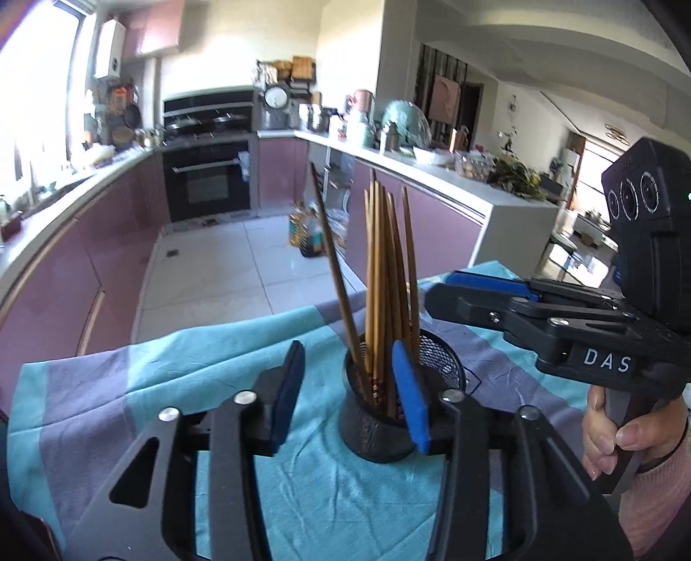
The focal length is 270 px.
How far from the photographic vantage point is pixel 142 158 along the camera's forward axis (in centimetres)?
130.7

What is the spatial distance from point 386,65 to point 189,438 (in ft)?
6.673

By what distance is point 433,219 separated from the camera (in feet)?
2.957

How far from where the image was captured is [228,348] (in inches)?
10.66

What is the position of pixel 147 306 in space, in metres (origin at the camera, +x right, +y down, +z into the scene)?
(-1.211, 0.165, 1.260)

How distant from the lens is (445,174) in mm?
913

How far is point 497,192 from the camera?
0.814m

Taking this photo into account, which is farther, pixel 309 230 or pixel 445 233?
pixel 309 230

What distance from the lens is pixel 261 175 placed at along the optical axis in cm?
214.1

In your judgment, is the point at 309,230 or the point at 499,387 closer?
the point at 499,387

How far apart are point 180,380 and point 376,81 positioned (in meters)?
1.919

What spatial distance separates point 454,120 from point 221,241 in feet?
11.843

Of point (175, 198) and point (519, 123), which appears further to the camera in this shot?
point (519, 123)

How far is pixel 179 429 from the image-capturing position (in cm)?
6.1

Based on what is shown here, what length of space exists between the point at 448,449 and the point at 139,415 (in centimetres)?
27.2

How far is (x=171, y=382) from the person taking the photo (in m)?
0.213

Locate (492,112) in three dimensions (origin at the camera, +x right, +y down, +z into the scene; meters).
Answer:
(2.486, -2.881, 3.428)
